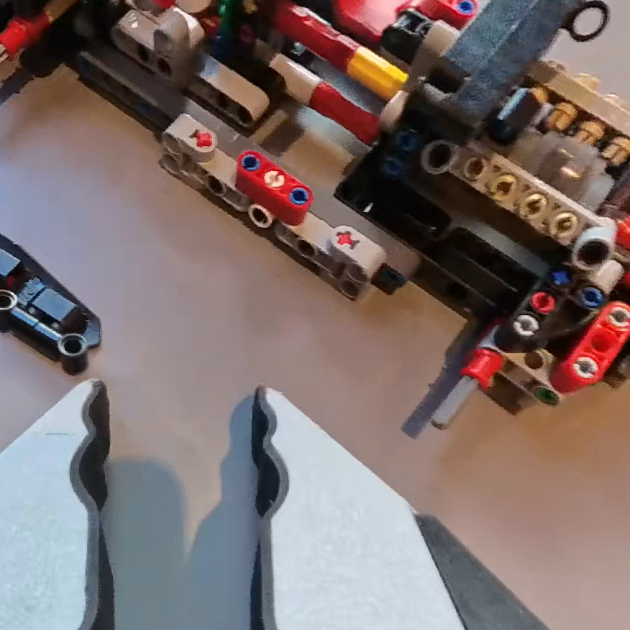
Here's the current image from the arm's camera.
Q: How far into the scene is the spot at pixel (475, 244), counting from the camera (centimeters)? Tell me briefly.
A: 17.6 cm, roughly.
Q: Where along the depth axis is the spot at pixel (257, 320), counting from the camera (centimeters)? Tell me briefly.
A: It's about 17.1 cm away.
Q: From the camera, how far is the spot at pixel (488, 252) (centimeters)? Tell me briefly.
A: 17.6 cm.
Q: Depth of the spot at pixel (340, 37) from the viewer (centimeters)? Tell me briefly.
A: Its depth is about 18.3 cm.
Q: How far away does the spot at pixel (296, 541) sit from the point where this was shot (centimeters)? Tell me briefly.
A: 8.5 cm from the camera.
Q: what is distance between the spot at pixel (488, 252) and the spot at pixel (501, 448)
(in centimeters) Tell me briefly.
A: My estimate is 5.2 cm.
Q: the depth at the spot at pixel (501, 448) (centimeters)? Tell me briefly.
A: Somewhere near 16.9 cm.
